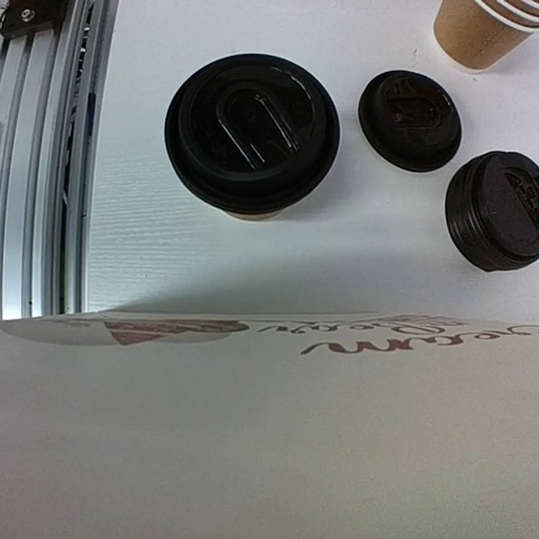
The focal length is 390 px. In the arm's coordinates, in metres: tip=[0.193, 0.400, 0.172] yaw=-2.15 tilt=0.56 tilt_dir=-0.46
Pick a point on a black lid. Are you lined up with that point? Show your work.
Black lid: pixel (253, 126)
Spot straight below the gripper: (237, 367)
Offset right in the image ≈ 0.012 m
Offset up in the image ≈ 0.125 m
Image right, in the arm's axes = (cos(yaw), sin(yaw)) = (cos(-2.15), sin(-2.15)) = (-0.547, -0.837)
Image up, in the arm's axes = (-sin(yaw), cos(yaw)) = (0.837, -0.547)
Move = offset right · image right + offset up · image up = 0.012 · (-0.547, -0.837) + 0.125 · (0.837, -0.547) = (0.098, -0.078) m
Goal = tip + move = (0.193, 0.400) + (0.098, -0.078) = (0.291, 0.322) m
Distance to move = √(0.098² + (-0.078)²) = 0.125 m
Lined up (within 0.02 m)? 0.125 ≥ 0.02, so no
